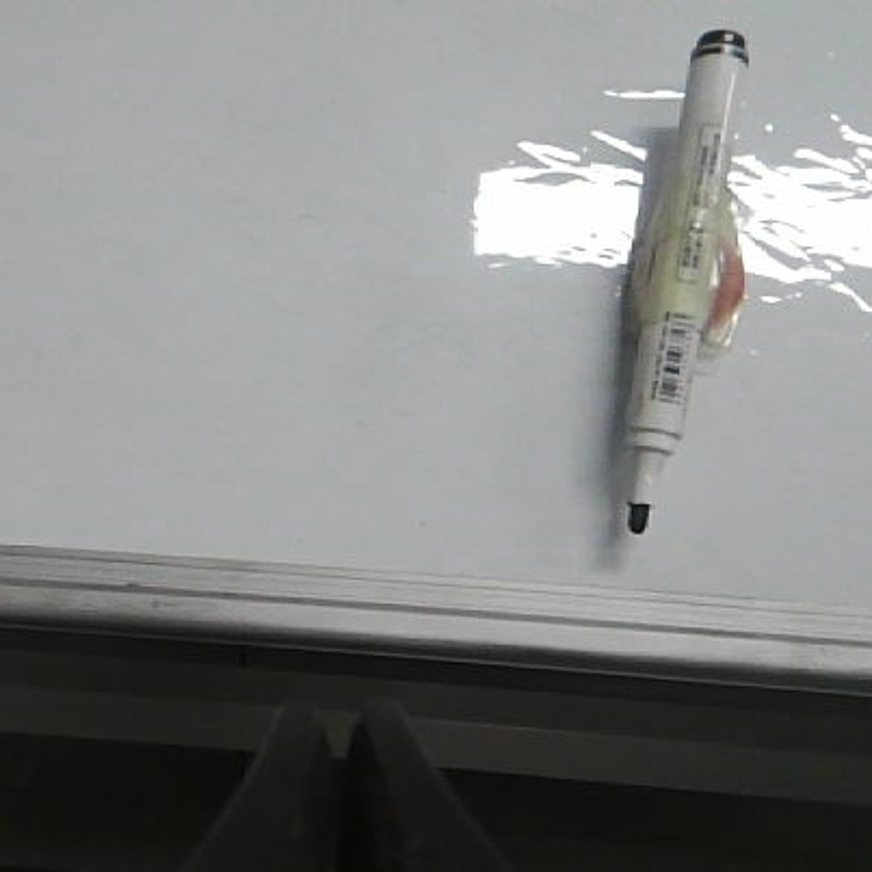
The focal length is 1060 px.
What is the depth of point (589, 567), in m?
0.29
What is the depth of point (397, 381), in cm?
29.9
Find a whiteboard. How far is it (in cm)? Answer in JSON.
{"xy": [126, 275], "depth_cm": 30.5}
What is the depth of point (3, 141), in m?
0.31
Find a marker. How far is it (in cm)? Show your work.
Position in the image: (678, 282)
Endpoints: (632, 280), (741, 284)
Size in pixels = sqrt((741 - 632)^2 + (284 - 280)^2) = 109 px
True size ≈ 2.8 cm
Distance from the camera = focal length * true size / size in pixels = 1060 * 2.8 / 109 = 27.2 cm
